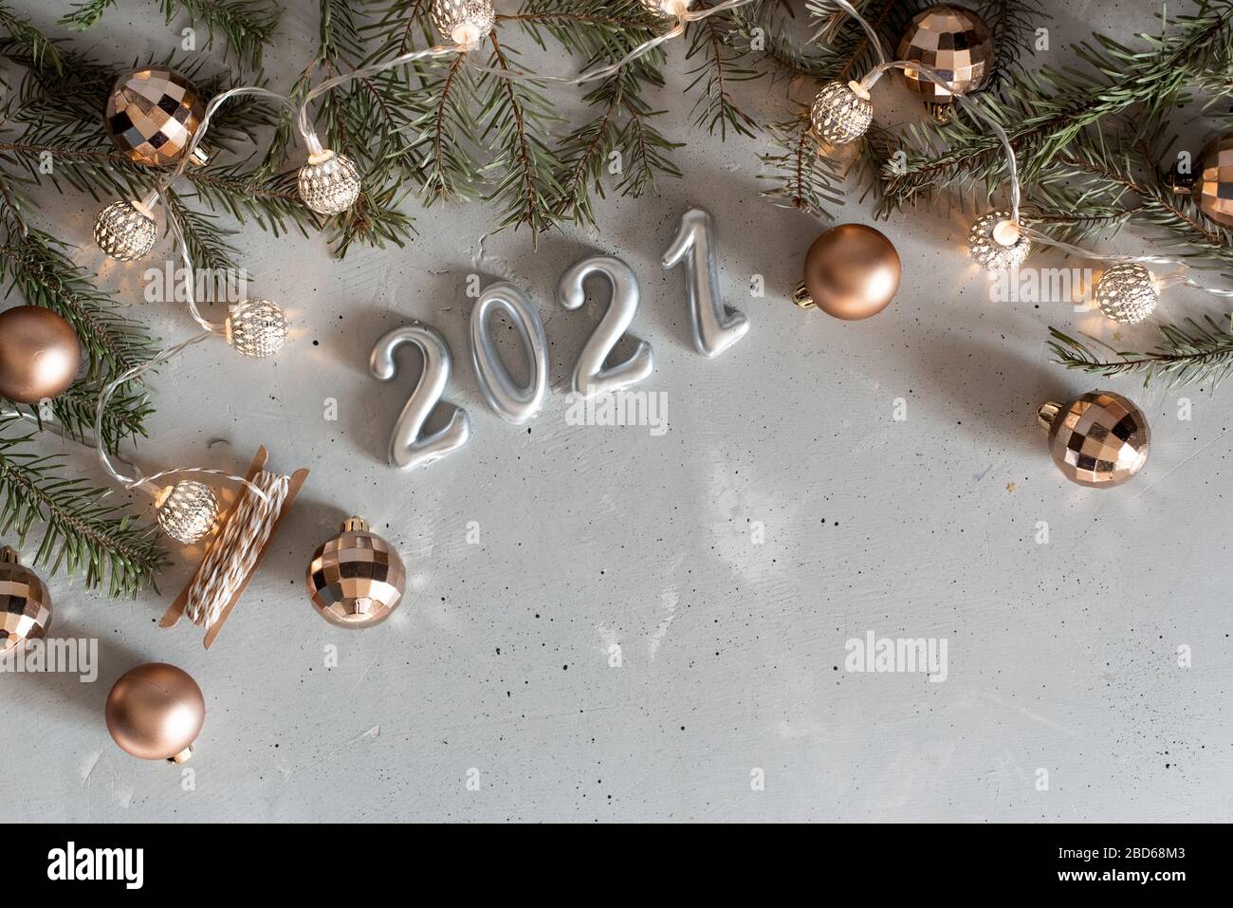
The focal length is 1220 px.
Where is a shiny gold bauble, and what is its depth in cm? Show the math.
Position in the image: (356, 578)
Edge pixels: (350, 627), (362, 518)
Span in pixels = √((362 − 350)² + (627 − 518)²) = 110 px
True span ≈ 6.3 cm
Depth = focal length × true span ÷ span in pixels = 1220 × 6.3 ÷ 110 = 69.9 cm
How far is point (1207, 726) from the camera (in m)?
0.746
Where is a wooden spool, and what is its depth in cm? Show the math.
Position in the image: (217, 535)
Edge pixels: (168, 627), (299, 469)
Span in pixels = √((299 − 168)² + (627 − 469)²) = 205 px
True span ≈ 12.2 cm
Depth = focal length × true span ÷ span in pixels = 1220 × 12.2 ÷ 205 = 72.6 cm
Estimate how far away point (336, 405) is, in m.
0.738
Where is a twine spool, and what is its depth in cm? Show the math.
Position in the image: (237, 547)
Edge pixels: (193, 623), (279, 473)
Span in pixels = √((279 − 193)² + (623 − 473)²) = 173 px
True span ≈ 10.1 cm
Depth = focal length × true span ÷ span in pixels = 1220 × 10.1 ÷ 173 = 71.2 cm
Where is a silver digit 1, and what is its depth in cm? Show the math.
Position in the image: (704, 286)
Edge pixels: (686, 213), (722, 352)
Span in pixels = √((722 − 686)² + (352 − 213)²) = 144 px
True span ≈ 8.5 cm
Depth = focal length × true span ÷ span in pixels = 1220 × 8.5 ÷ 144 = 72.0 cm
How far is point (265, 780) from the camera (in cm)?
74.2
